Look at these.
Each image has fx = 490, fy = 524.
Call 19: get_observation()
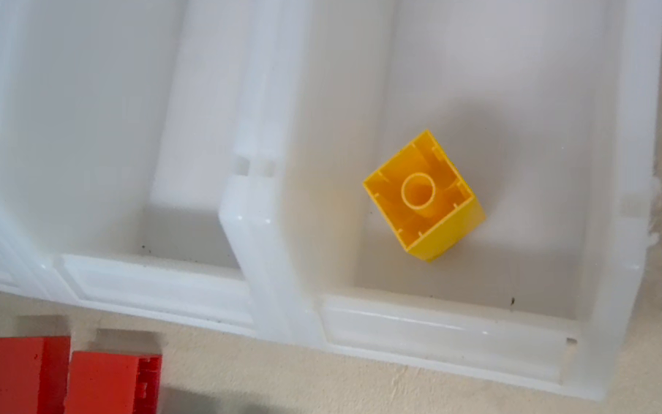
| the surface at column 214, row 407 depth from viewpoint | 252 mm |
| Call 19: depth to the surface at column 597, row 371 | 147 mm |
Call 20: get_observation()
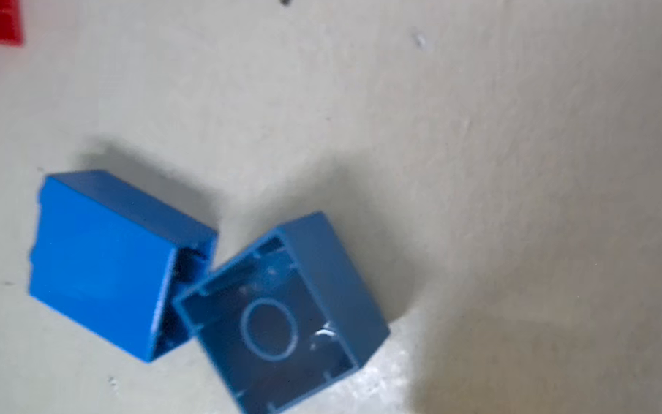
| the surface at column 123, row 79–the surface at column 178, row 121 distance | 18 mm |
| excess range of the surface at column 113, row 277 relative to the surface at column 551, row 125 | 36 mm |
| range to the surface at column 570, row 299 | 100 mm |
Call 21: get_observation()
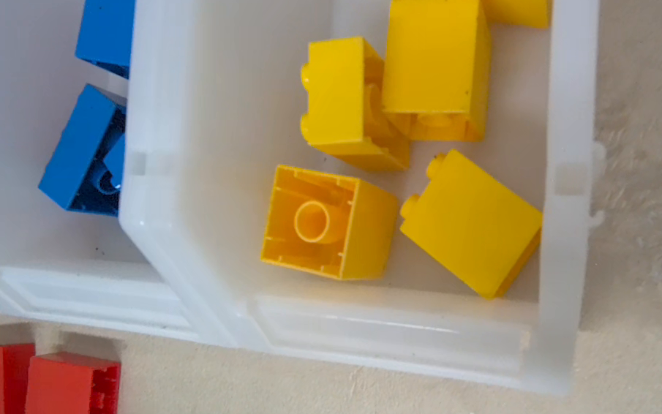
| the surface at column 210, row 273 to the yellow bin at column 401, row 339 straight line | 63 mm |
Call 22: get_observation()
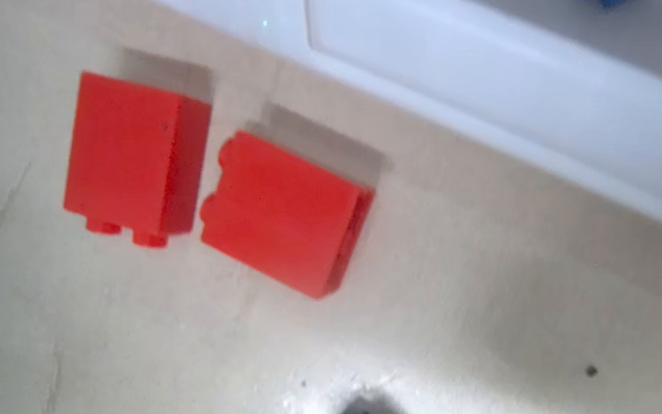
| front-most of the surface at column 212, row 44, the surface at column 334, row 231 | The surface at column 334, row 231 |
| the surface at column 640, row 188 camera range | 91 mm |
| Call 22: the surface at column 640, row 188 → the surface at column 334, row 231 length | 77 mm |
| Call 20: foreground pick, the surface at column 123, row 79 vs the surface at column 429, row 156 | The surface at column 429, row 156 |
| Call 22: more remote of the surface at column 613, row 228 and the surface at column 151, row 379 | The surface at column 151, row 379 |
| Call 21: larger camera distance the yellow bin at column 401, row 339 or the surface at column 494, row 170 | The surface at column 494, row 170 |
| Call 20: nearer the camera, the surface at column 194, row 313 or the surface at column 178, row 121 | The surface at column 194, row 313 |
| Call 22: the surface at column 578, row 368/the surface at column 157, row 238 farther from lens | The surface at column 157, row 238 |
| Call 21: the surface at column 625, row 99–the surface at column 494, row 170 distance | 54 mm |
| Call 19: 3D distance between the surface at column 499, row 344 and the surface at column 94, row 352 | 201 mm |
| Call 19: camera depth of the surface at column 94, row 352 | 268 mm |
